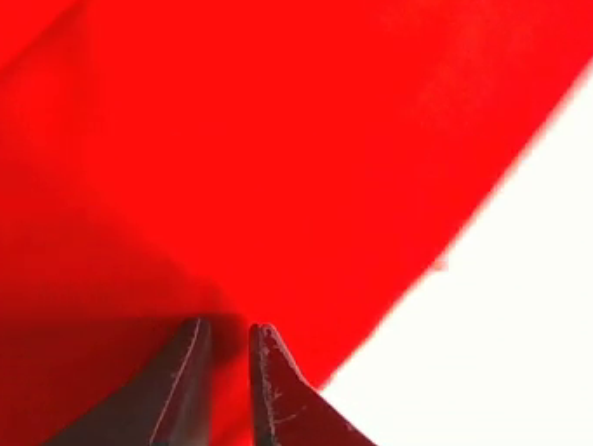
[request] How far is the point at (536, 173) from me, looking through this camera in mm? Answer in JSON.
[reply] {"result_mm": 208}
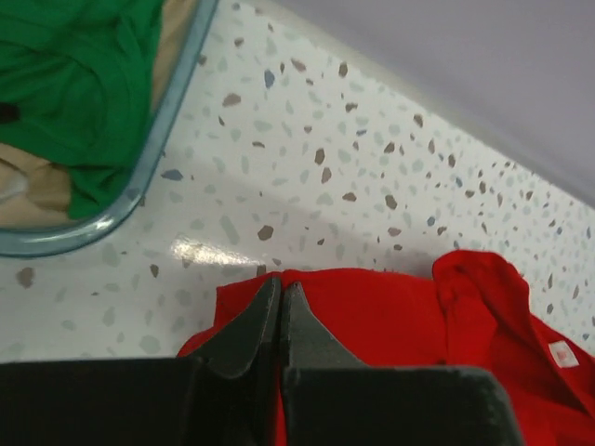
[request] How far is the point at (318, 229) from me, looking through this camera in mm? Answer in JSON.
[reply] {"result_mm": 414}
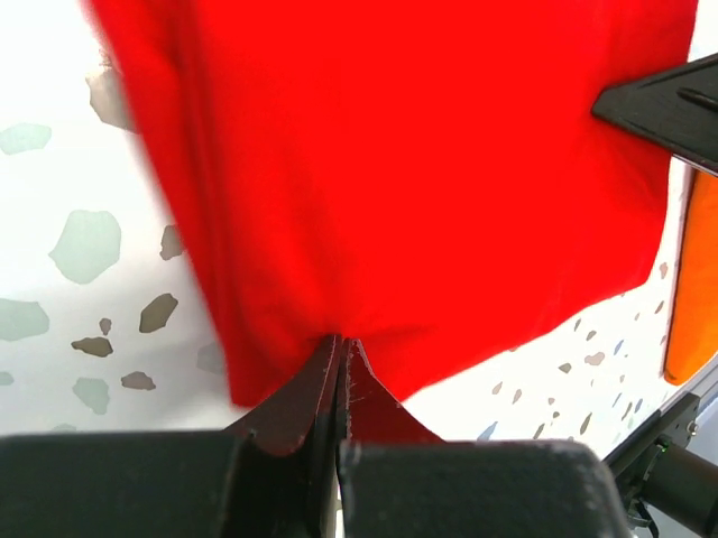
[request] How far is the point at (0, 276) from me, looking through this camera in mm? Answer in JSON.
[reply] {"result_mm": 109}
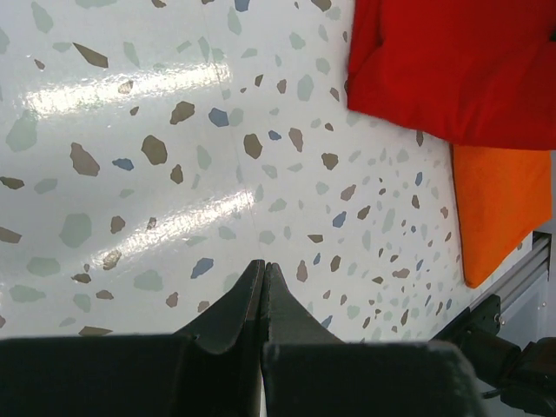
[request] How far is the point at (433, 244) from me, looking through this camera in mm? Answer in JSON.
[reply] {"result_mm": 410}
